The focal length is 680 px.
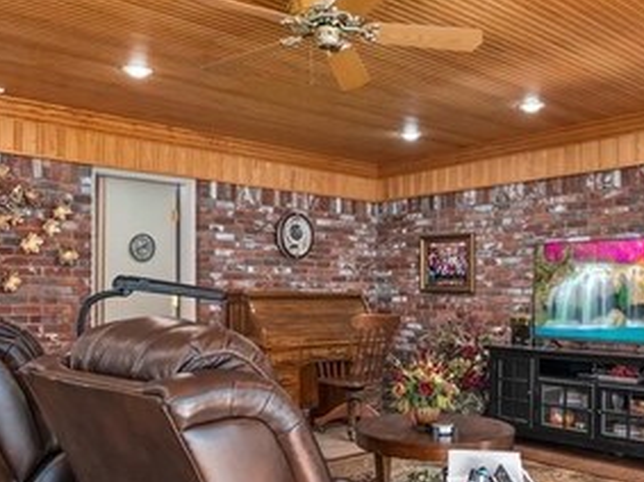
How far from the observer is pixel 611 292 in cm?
543

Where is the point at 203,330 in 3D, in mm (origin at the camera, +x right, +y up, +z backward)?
(-281, -220, -1624)

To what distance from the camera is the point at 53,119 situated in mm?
5422

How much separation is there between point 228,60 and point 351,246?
11.9 ft

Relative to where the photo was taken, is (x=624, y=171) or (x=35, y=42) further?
(x=624, y=171)

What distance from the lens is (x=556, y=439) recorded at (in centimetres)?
519

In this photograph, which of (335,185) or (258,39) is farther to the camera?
(335,185)

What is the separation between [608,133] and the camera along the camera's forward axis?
18.4 feet

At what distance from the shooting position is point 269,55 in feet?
13.8

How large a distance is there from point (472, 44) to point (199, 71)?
6.97 feet

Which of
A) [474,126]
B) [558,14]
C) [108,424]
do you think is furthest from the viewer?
[474,126]

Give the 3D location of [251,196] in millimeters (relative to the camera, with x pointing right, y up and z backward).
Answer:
(-669, 409, -6638)

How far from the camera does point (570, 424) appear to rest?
5.11m

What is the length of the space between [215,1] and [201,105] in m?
2.63

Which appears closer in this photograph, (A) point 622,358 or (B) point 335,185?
(A) point 622,358

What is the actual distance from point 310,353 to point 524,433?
2047mm

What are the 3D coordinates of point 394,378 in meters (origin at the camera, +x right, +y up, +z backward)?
(0.79, -1.48, -7.08)

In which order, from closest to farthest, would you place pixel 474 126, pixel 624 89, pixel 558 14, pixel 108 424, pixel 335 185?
pixel 108 424 < pixel 558 14 < pixel 624 89 < pixel 474 126 < pixel 335 185

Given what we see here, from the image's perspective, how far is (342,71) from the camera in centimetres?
338

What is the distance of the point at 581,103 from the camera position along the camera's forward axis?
16.8 ft

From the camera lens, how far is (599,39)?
12.7 feet

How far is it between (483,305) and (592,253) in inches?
48.0

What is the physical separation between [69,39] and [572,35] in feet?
9.28
